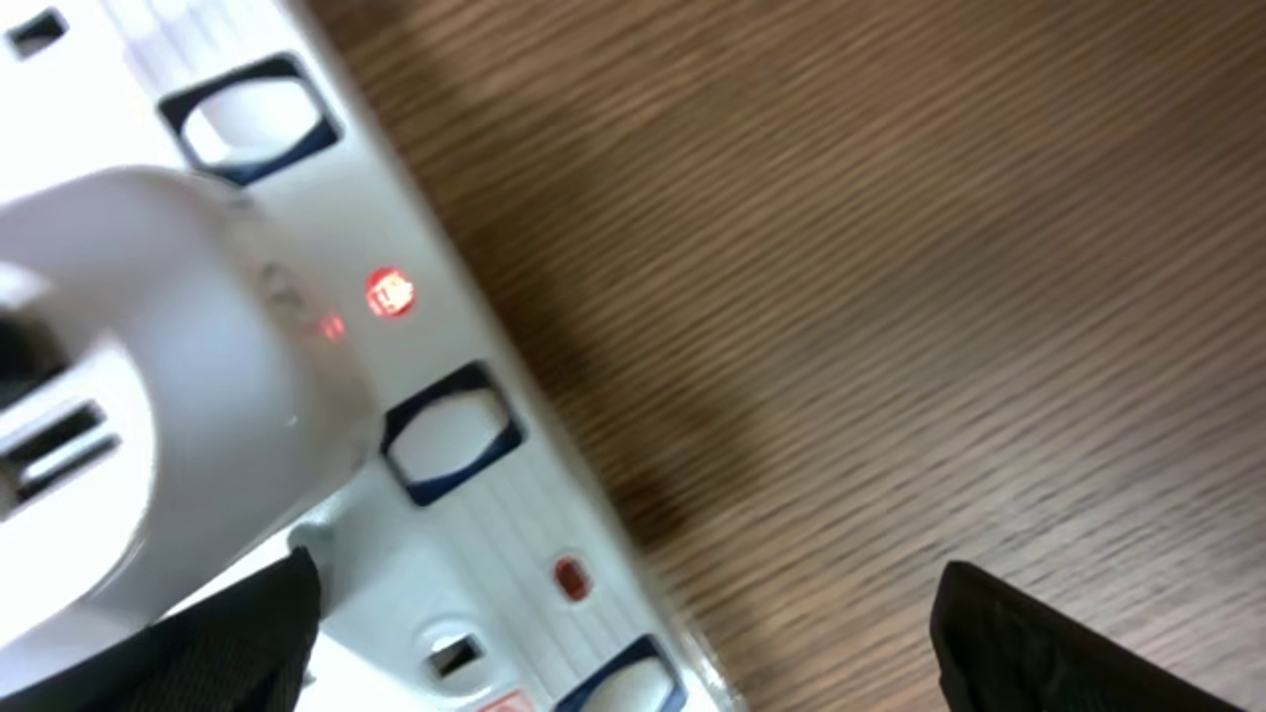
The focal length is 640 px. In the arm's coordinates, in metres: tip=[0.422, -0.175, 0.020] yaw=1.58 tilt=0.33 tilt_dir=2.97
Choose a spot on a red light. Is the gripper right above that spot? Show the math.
Red light: pixel (388, 293)
Going straight down, the gripper lands at: (621, 555)
Error right in the picture ~ -0.036 m
Error up in the picture ~ 0.043 m
Picture right, in the arm's axes = (cos(yaw), sin(yaw)) = (cos(1.58), sin(1.58)) = (-0.009, 1.000)
Picture up, in the arm's axes = (-sin(yaw), cos(yaw)) = (-1.000, -0.009)
Move = error right * picture right + error up * picture up = -0.036 * (-0.009, 1.000) + 0.043 * (-1.000, -0.009) = (-0.043, -0.036) m
Target = tip + move = (0.422, -0.175) + (-0.043, -0.036) = (0.379, -0.211) m
Length of the move = sqrt((-0.043)**2 + (-0.036)**2) = 0.056 m
Lined up (within 0.02 m)? 0.056 >= 0.02, so no
